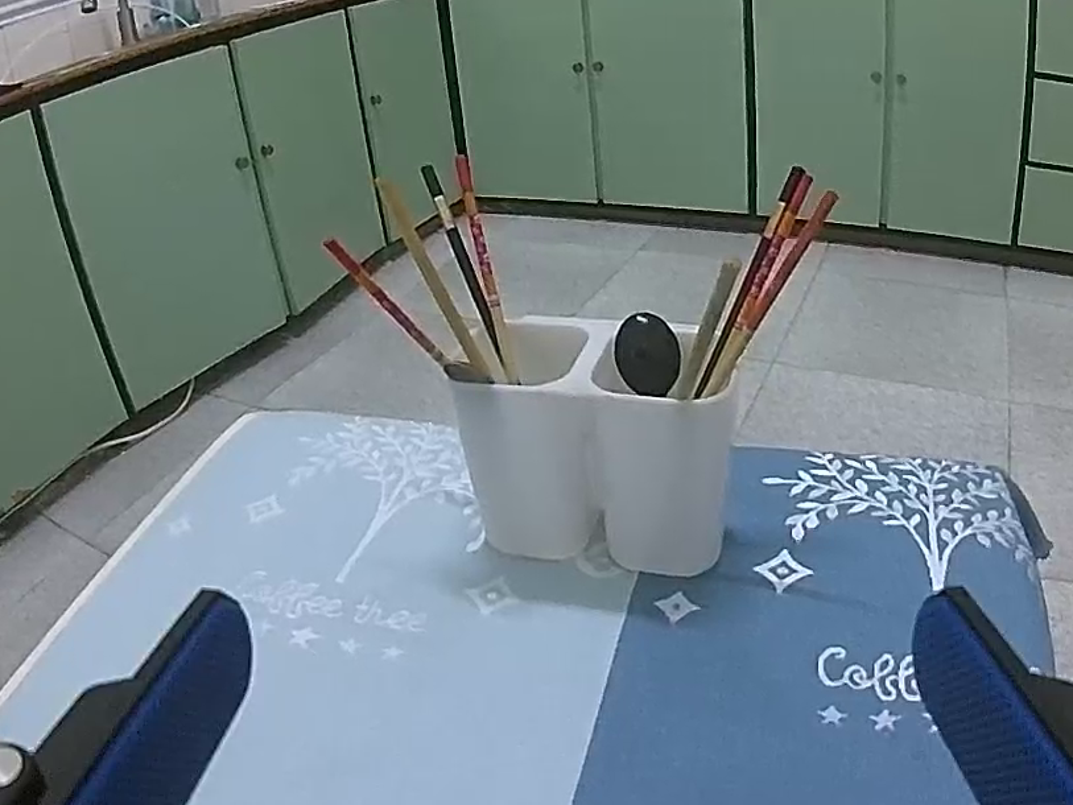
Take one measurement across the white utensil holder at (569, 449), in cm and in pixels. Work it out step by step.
Actual size ≈ 14.4 cm
Opposite edges: (459, 428), (730, 459)
Size in pixels = √((730 − 459)² + (459 − 428)²) = 273 px
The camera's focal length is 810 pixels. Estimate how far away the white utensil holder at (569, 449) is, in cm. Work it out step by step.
Distance from the camera = focal length × actual size / size in pixels = 810 × 14.4 / 273 = 42.7 cm
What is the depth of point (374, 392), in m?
1.675
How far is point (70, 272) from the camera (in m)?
1.358
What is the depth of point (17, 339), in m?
1.273
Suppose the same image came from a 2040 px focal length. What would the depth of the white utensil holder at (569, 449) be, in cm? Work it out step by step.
Distance from the camera = focal length × actual size / size in pixels = 2040 × 14.4 / 273 = 107.6 cm
